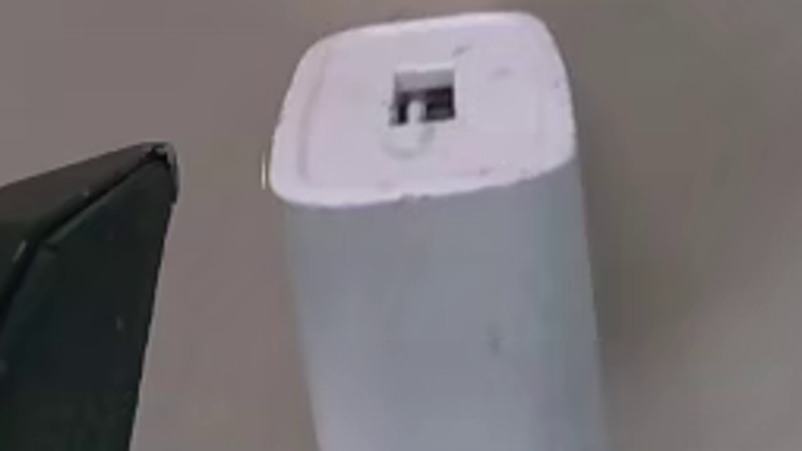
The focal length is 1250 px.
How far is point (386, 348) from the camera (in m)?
0.101
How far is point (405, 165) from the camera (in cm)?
10.0
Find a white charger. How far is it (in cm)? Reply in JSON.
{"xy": [440, 348], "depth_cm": 10.1}
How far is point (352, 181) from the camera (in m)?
0.098
